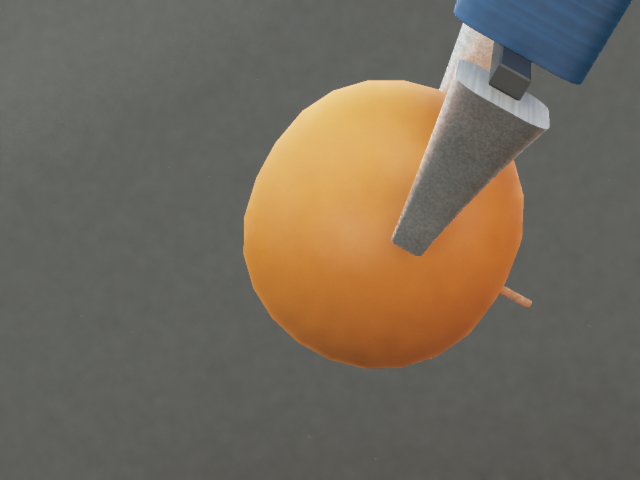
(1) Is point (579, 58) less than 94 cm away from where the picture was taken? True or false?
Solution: True.
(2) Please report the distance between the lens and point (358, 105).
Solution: 42.9 cm.
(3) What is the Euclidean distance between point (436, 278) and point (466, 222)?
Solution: 1.7 cm.
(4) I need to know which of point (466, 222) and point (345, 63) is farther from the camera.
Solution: Point (345, 63).
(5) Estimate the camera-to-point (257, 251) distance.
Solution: 43.5 cm.
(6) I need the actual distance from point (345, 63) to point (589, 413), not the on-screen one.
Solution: 55.6 cm.
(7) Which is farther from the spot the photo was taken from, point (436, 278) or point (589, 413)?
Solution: Point (589, 413).
